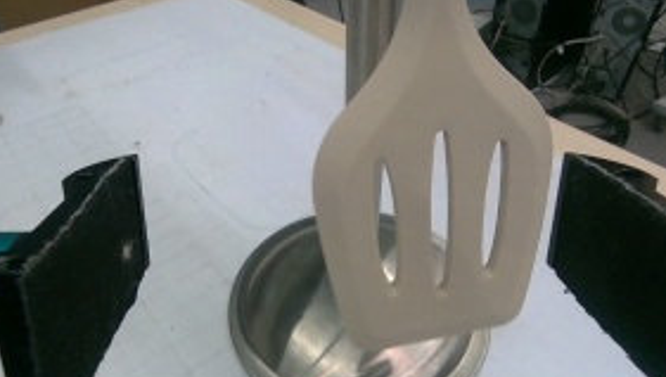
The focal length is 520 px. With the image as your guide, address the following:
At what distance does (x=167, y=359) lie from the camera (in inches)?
10.62

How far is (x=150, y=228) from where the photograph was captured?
1.132 feet

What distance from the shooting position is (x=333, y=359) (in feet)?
0.857

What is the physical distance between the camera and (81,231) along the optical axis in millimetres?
73

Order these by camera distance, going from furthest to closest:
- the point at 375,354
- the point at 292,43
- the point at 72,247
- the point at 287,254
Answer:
the point at 292,43 > the point at 287,254 > the point at 375,354 > the point at 72,247

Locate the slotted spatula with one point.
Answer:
(434, 200)

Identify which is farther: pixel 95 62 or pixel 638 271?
pixel 95 62

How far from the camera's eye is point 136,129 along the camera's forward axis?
440 mm

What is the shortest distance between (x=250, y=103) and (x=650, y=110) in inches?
58.94

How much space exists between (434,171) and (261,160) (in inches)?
5.17

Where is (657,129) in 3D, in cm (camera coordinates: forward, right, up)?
(157.0, 94.7, 17.5)

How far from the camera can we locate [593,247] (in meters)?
0.093

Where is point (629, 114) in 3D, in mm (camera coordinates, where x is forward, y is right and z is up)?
(1626, 899, 226)

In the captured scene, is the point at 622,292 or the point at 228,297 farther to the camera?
the point at 228,297

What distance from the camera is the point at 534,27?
1.576 meters

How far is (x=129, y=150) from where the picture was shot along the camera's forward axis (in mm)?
415

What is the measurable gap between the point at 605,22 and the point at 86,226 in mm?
1764

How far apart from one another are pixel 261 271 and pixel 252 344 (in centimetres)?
5.0
